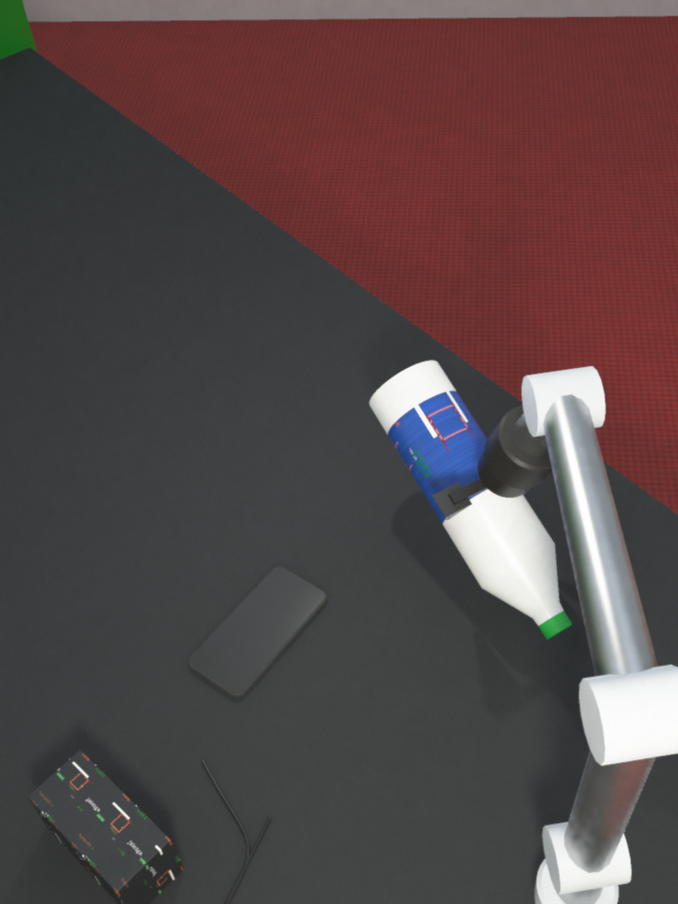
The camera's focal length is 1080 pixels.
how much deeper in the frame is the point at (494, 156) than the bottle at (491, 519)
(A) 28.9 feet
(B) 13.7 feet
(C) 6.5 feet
C
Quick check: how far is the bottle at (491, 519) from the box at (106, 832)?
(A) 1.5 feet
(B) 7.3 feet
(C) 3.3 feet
A
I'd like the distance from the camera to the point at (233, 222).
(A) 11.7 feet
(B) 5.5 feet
B
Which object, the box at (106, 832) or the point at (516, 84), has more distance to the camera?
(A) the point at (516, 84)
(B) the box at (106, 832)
A
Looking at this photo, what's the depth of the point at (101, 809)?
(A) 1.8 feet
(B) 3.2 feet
B
